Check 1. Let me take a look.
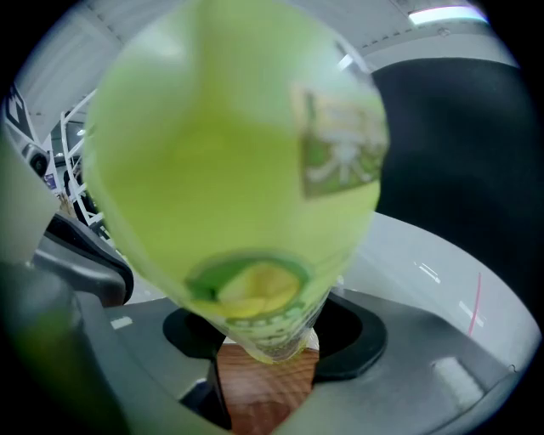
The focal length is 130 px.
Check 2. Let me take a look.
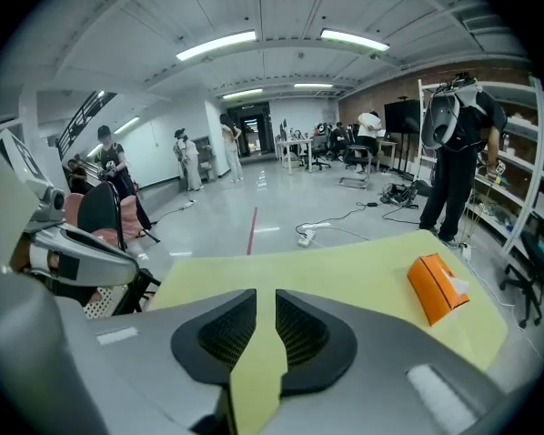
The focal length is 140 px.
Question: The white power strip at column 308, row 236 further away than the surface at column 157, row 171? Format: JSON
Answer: {"value": false}

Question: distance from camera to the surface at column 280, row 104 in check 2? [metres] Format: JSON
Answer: {"value_m": 4.221}

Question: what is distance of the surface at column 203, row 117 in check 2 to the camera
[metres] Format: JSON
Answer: {"value_m": 3.058}

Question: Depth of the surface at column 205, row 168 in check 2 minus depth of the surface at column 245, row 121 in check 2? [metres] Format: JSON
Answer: {"value_m": -1.143}

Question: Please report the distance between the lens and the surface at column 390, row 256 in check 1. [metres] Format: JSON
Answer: {"value_m": 0.713}

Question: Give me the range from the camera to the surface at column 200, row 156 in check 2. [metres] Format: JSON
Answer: {"value_m": 3.419}

